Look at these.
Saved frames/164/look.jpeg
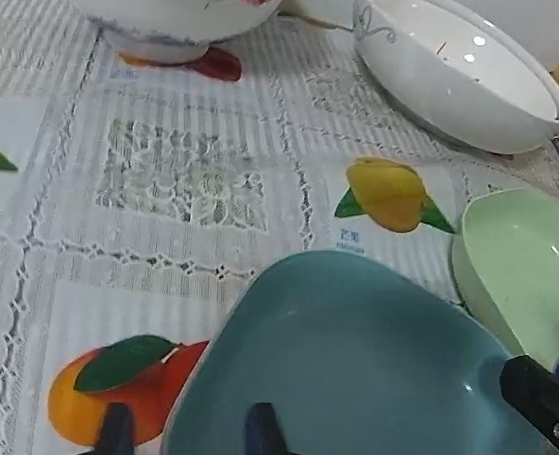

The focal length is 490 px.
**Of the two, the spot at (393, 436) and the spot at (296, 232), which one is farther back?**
spot at (296, 232)

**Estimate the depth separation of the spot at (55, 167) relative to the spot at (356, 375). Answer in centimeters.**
3.0

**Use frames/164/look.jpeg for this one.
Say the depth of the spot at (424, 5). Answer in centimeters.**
40.7

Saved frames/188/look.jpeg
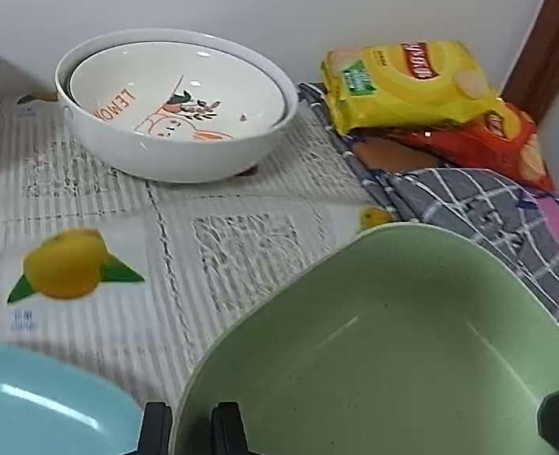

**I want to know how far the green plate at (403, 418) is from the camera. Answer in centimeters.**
14.9

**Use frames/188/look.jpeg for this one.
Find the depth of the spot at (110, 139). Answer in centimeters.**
31.1

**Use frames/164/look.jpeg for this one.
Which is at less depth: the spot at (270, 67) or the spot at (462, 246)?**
spot at (462, 246)

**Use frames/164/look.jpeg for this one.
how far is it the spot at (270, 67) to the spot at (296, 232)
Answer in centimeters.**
15.5

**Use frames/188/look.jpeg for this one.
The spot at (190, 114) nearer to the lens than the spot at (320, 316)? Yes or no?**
no

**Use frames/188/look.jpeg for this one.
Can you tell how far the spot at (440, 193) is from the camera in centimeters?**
40.4

